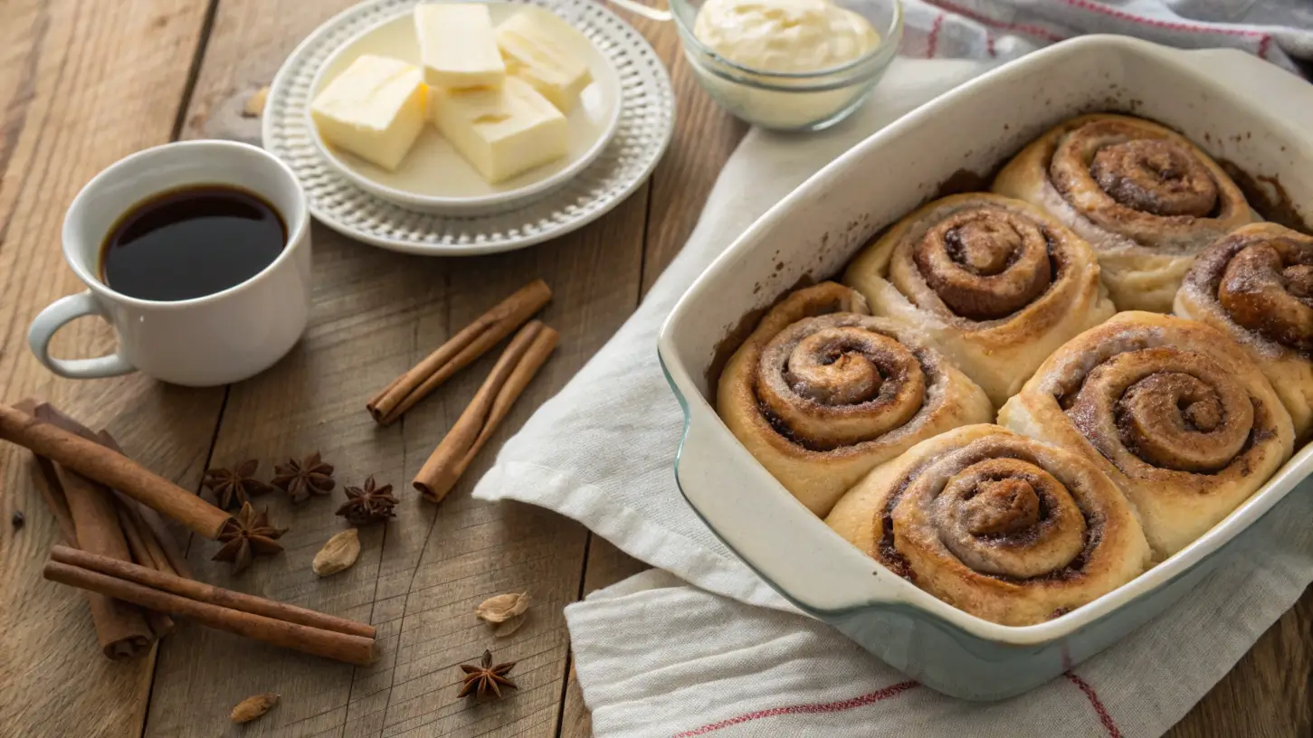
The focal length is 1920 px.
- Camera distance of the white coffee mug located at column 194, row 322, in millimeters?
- 567 mm
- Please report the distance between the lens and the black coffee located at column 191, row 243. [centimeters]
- 59.5 cm
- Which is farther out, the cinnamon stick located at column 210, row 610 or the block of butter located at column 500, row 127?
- the block of butter
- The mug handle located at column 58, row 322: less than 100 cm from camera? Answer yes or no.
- yes
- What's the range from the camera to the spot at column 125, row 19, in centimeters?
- 71.7 cm
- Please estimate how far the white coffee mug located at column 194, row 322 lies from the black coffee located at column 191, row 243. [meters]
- 0.039 m
